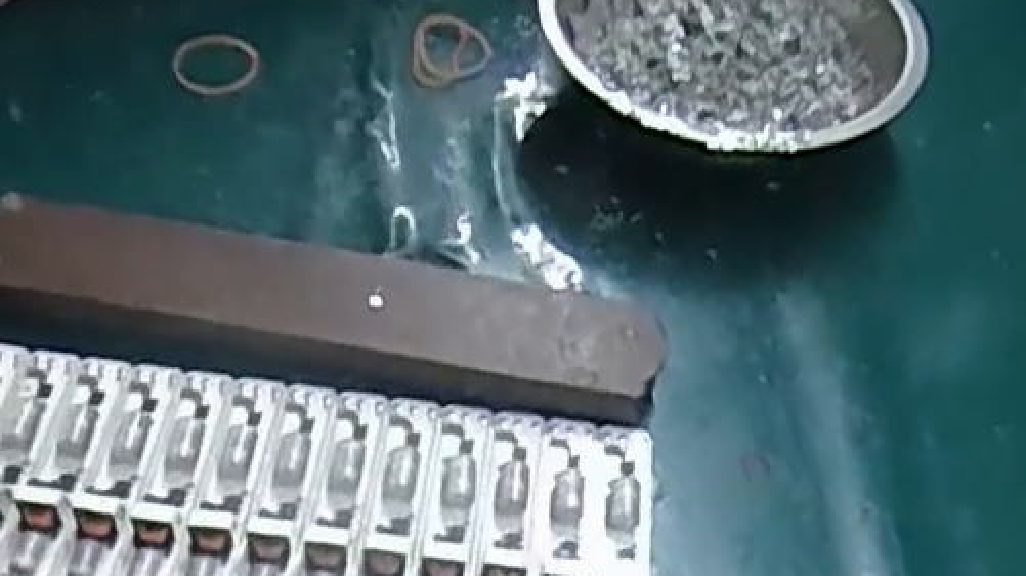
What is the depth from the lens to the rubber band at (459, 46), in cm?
43.4
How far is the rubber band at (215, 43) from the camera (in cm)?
41.8
